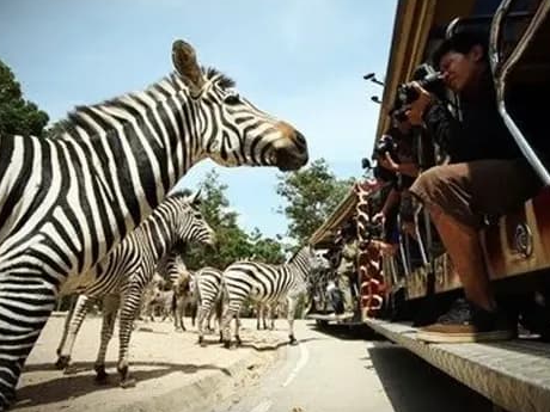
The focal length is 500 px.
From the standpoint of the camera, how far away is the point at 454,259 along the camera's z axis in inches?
90.2

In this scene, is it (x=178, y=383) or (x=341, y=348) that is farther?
(x=341, y=348)

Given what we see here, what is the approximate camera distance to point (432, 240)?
381 cm

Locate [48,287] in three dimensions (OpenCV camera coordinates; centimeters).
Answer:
(-105, 37, 240)

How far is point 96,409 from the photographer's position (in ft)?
13.2

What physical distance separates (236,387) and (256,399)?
1.15m

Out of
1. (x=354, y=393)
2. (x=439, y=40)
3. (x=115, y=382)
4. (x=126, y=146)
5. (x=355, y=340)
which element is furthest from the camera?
(x=355, y=340)

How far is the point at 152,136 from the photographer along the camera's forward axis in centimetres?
311

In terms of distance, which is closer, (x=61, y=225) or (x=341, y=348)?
(x=61, y=225)

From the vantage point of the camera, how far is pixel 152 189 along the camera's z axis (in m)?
3.02

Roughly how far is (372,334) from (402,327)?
27.0ft

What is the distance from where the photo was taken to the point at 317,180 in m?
34.8

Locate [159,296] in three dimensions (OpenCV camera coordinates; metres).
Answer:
(-5.79, 4.57, 25.91)

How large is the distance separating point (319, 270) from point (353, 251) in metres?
5.55

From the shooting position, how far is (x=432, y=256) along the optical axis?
149 inches

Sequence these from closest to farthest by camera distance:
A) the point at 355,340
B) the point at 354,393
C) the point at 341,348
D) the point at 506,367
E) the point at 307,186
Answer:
the point at 506,367 < the point at 354,393 < the point at 341,348 < the point at 355,340 < the point at 307,186

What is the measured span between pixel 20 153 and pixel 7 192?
0.89ft

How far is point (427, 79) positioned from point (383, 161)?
172 cm

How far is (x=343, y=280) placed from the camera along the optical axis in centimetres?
1252

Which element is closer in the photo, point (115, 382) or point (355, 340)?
point (115, 382)

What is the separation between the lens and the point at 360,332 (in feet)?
41.8

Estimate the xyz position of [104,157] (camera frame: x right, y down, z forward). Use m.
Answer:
(-0.99, -0.29, 2.97)

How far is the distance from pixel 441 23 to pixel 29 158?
108 inches
